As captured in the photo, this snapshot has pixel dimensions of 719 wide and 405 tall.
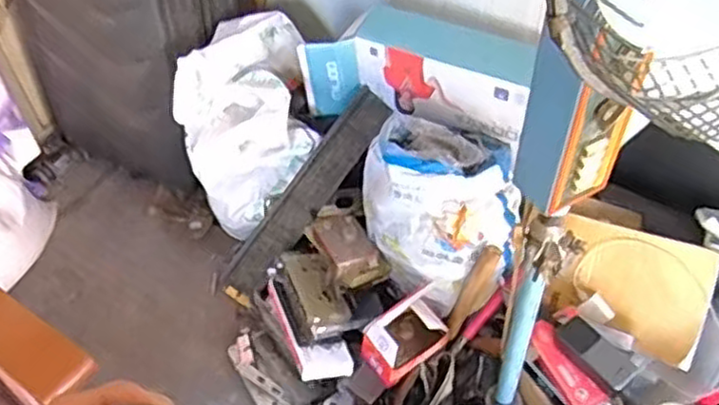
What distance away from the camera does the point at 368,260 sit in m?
1.25

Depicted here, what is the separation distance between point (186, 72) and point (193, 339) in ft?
1.77

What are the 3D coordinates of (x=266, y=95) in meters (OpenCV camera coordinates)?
(-0.165, -0.190, 1.287)

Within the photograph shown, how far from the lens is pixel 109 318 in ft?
4.86

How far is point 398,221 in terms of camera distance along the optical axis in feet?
3.83

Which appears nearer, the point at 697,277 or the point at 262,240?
the point at 697,277

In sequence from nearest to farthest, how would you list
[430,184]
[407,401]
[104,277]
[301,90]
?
[430,184], [407,401], [301,90], [104,277]

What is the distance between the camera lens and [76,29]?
1.40m

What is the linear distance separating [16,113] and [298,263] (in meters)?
0.68

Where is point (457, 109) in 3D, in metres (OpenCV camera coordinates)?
(0.173, -0.163, 1.275)

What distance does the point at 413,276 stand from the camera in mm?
1266

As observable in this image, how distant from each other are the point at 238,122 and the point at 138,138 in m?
0.30

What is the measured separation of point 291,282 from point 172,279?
33.3cm

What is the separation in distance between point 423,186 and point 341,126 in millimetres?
317

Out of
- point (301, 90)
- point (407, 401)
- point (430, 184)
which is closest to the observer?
point (430, 184)

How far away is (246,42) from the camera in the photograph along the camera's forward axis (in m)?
1.35

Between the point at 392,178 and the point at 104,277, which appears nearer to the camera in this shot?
the point at 392,178

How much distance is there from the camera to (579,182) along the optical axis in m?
0.75

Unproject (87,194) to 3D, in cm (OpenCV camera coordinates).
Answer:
(-62.0, -1.8, 165.2)

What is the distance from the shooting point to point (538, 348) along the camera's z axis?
116.9cm

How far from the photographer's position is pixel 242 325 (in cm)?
145.7

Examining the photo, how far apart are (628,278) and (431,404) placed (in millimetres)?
394

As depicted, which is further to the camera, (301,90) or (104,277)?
(104,277)
